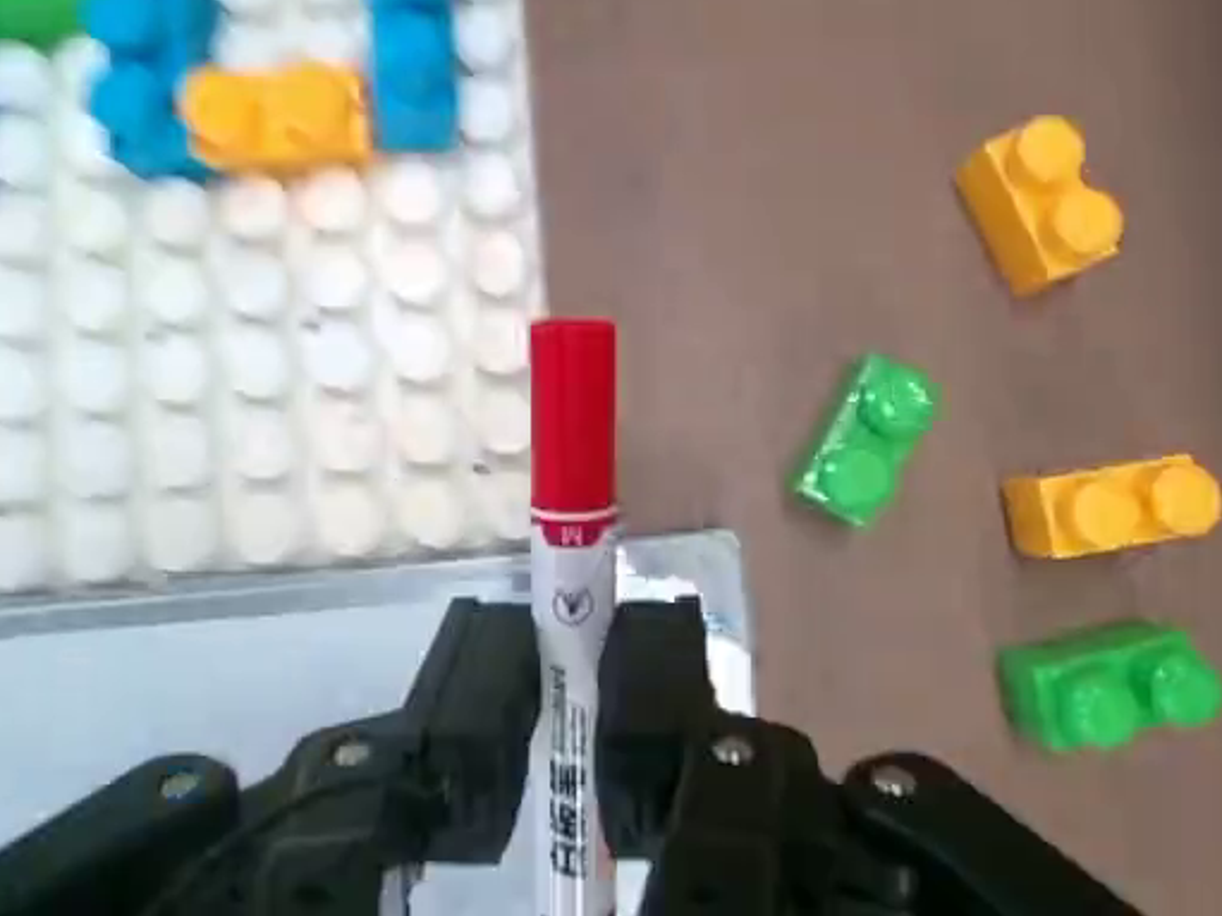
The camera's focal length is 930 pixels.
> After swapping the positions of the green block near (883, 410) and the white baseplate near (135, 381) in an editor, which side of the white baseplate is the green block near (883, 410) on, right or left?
Left.
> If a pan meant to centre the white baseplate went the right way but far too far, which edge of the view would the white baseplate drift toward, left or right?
Right.
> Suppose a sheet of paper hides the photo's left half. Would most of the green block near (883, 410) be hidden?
No.
